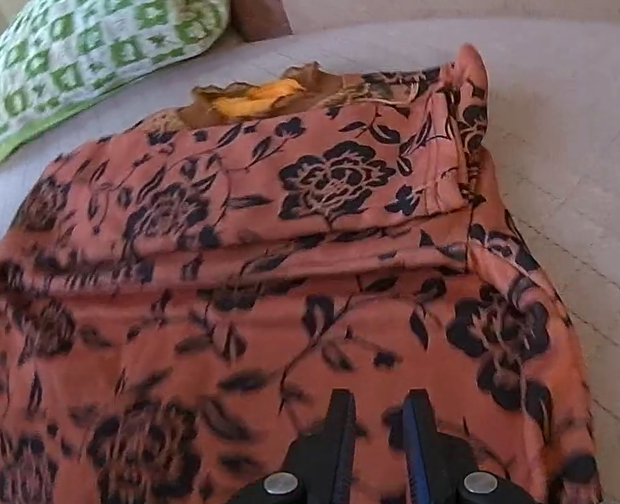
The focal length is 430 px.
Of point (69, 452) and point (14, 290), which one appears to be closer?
point (69, 452)

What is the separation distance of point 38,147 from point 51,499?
552mm

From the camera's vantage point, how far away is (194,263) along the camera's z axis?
0.267 m

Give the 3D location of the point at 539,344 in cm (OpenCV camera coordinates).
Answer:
(10.1, 4.0, 16.6)

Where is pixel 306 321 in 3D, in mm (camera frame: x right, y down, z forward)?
(-2, 37, 226)

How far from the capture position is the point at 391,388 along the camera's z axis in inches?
7.48

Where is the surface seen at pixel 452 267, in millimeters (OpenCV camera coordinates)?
(75, 8, 217)

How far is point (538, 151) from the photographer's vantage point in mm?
277

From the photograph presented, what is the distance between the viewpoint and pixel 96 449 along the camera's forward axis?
204 millimetres

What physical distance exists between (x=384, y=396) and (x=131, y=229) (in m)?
0.220

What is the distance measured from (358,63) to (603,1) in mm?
367

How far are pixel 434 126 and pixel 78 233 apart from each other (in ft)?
0.936

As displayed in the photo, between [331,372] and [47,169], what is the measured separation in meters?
0.387

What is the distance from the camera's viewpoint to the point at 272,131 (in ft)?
1.101

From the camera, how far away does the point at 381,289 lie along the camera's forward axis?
0.226 m

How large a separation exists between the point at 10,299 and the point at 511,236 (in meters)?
0.389

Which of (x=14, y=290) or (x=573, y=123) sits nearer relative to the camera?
(x=573, y=123)

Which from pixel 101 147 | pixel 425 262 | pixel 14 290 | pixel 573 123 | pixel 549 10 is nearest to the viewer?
pixel 425 262

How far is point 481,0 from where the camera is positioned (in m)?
0.468

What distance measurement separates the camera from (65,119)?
565mm

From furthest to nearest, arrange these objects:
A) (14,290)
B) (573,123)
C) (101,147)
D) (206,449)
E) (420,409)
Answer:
(101,147), (14,290), (573,123), (206,449), (420,409)

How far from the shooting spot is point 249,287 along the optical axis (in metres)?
0.249

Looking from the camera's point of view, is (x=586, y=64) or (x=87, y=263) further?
(x=586, y=64)
